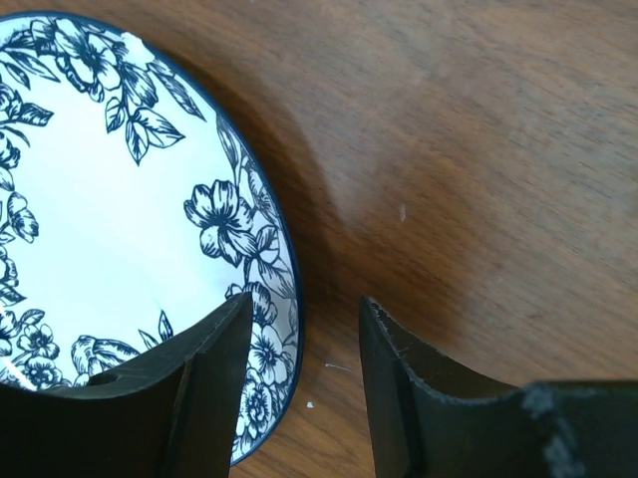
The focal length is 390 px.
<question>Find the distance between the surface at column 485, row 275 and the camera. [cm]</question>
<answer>Estimated at 13.9 cm.</answer>
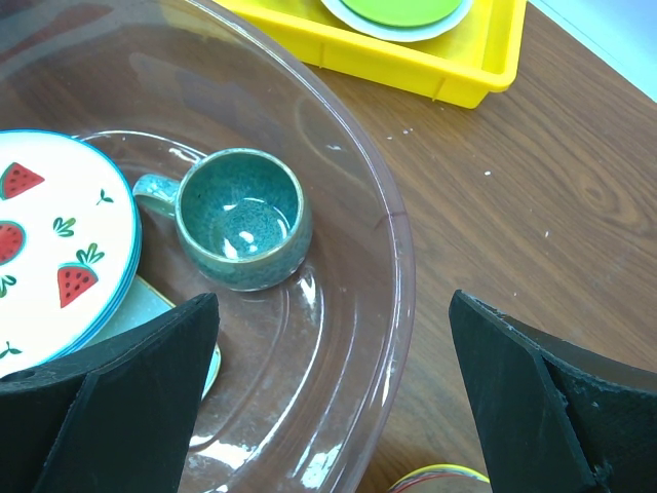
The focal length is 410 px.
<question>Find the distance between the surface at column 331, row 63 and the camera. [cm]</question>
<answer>Estimated at 41.5 cm.</answer>
